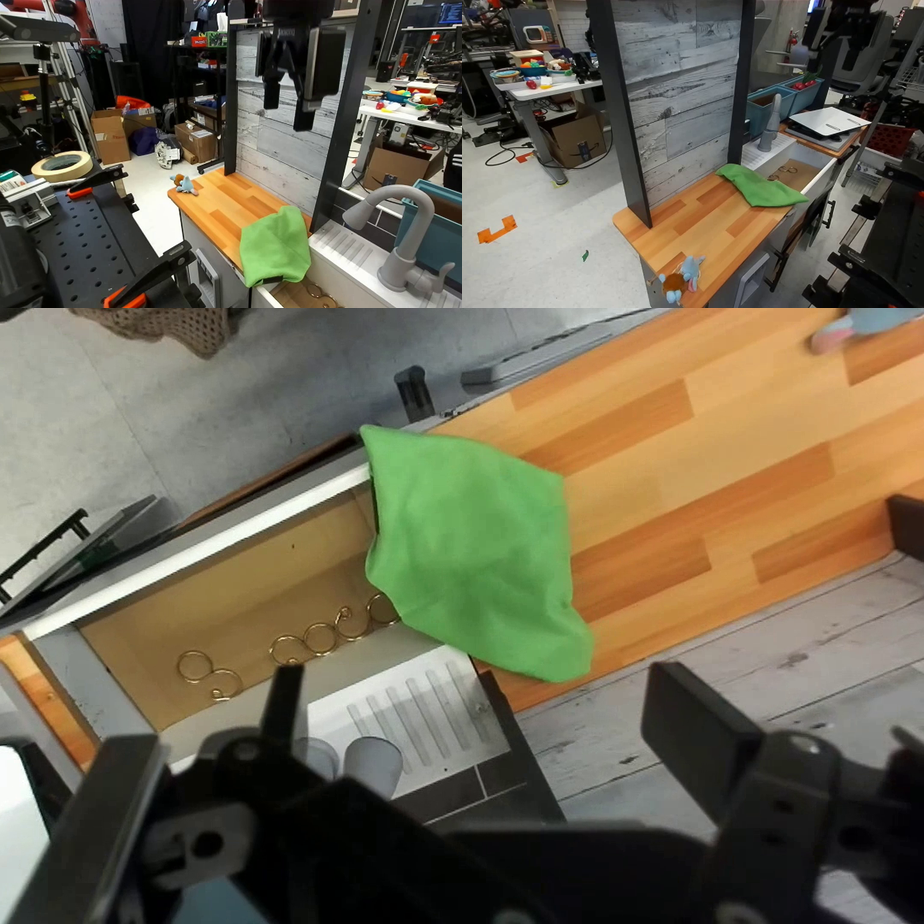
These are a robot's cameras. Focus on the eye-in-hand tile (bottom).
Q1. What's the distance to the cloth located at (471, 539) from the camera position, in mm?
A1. 487

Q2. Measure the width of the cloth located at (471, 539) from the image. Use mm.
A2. 166

